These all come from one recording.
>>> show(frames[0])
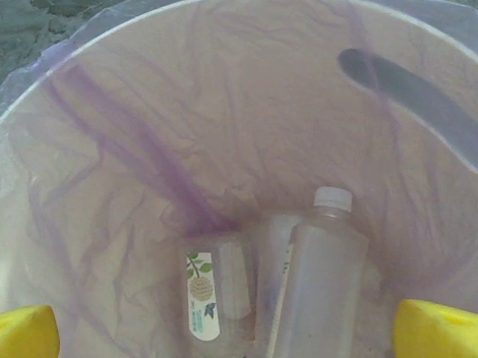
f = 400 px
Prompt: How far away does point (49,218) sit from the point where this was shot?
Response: ~232 mm.

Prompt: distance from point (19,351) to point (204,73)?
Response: ~186 mm.

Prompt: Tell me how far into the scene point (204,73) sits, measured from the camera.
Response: ~234 mm.

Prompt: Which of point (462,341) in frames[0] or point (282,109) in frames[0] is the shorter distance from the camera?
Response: Point (462,341) in frames[0].

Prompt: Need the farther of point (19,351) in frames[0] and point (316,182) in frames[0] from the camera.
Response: Point (316,182) in frames[0].

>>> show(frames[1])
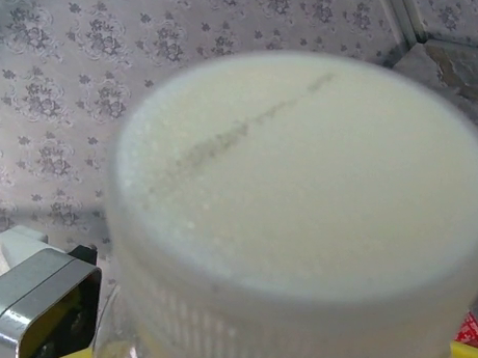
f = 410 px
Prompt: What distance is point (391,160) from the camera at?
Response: ~65 mm.

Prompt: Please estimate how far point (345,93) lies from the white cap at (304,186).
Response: ~24 mm.

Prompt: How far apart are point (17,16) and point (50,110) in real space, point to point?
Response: ~116 mm.

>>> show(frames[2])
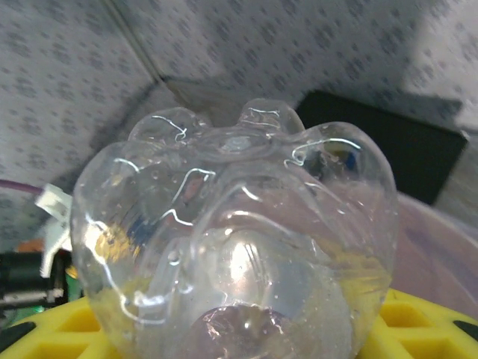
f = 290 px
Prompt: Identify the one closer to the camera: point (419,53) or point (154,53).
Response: Point (419,53).

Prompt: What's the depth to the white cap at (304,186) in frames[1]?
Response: ~62 mm.

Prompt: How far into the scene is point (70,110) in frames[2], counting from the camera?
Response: ~744 mm.

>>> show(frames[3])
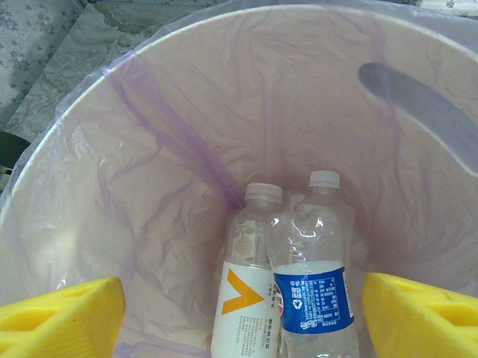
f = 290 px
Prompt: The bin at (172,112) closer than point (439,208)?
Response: No.

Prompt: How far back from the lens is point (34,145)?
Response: ~170 mm.

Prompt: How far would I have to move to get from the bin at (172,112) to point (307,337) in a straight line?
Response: ~190 mm.

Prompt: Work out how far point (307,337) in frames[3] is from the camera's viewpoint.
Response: ~204 mm.

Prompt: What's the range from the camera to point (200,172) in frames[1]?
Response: ~63 mm.

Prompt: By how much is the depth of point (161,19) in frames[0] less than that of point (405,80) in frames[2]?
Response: 324 mm.

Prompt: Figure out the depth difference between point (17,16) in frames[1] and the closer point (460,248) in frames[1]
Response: ~452 mm.

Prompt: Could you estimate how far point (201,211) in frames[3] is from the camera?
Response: ~336 mm.

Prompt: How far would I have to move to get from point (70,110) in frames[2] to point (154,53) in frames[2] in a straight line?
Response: ~287 mm.

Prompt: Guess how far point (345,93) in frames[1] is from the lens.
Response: ~75 mm.

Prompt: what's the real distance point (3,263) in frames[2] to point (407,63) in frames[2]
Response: ~624 mm.

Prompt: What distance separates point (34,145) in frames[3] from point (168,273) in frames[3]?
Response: ~179 mm.

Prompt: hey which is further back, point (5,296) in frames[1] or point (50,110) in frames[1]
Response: Point (50,110) in frames[1].

